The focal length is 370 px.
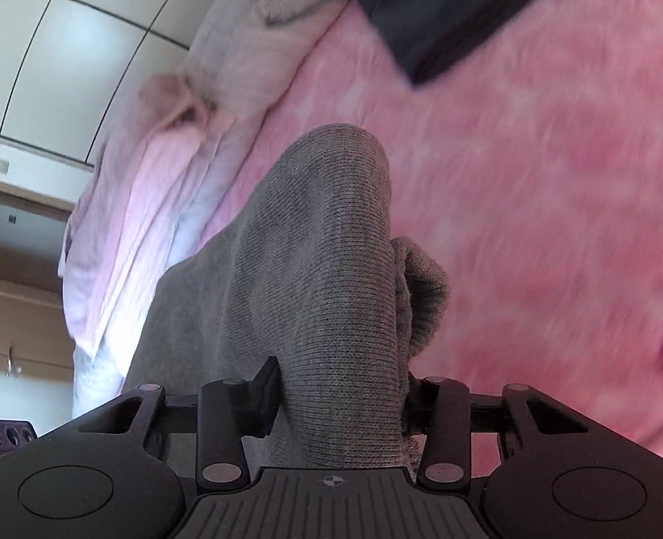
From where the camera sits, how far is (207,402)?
8.2cm

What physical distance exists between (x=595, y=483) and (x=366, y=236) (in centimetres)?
8.7

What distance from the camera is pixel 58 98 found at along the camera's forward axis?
62.86 inches

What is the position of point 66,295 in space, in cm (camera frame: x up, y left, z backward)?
(-7.1, 73.2, -85.5)

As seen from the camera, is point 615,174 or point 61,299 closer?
point 615,174

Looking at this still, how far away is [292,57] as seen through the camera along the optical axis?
68.1 cm

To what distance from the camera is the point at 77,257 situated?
0.818 metres

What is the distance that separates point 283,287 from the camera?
0.126 m

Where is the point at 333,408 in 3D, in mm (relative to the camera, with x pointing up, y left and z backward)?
(-36, 0, -93)

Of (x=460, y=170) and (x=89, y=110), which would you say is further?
(x=89, y=110)

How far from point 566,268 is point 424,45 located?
1.139ft

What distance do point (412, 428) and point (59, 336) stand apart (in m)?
2.876

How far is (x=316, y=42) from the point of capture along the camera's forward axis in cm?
68.5

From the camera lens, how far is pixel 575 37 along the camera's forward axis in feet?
0.973

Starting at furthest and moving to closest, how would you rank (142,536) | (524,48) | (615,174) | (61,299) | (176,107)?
(61,299), (176,107), (524,48), (615,174), (142,536)

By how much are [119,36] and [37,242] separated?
99.58 inches

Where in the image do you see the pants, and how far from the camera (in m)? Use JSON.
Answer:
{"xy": [318, 246], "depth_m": 0.113}

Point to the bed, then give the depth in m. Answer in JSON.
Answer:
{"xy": [536, 165], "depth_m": 0.323}

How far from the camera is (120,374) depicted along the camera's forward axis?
1.025 m
